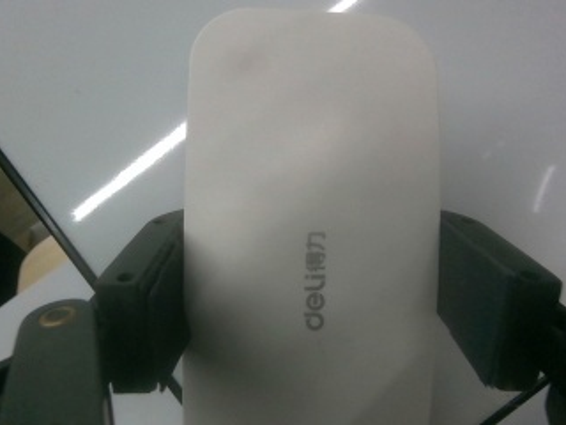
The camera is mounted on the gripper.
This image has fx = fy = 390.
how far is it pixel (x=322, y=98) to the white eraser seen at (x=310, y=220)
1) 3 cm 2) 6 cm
1

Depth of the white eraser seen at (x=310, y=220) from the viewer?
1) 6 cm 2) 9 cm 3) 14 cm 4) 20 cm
2

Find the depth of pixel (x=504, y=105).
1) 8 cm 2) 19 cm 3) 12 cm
3

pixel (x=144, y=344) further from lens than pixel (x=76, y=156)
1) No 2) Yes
1

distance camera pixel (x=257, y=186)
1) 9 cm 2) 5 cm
1

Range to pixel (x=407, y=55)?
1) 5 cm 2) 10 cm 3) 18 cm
2

